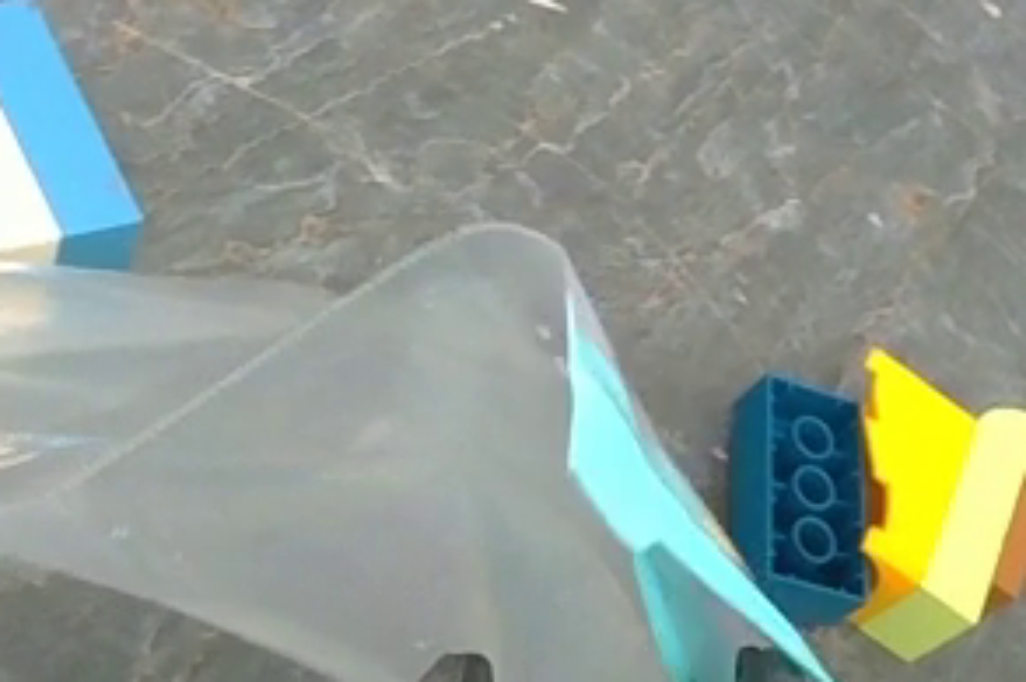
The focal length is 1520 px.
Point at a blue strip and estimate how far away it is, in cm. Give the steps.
Position in the image: (22, 61)
Opposite edges: (0, 1), (114, 268)
Size in pixels = √((114 - 0)² + (268 - 1)²) = 290 px
Physical size ≈ 6.8 cm
Depth = focal length × physical size / size in pixels = 1520 × 6.8 / 290 = 35.6 cm
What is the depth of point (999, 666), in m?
0.447
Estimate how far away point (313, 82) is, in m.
0.422
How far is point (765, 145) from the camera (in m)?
0.496
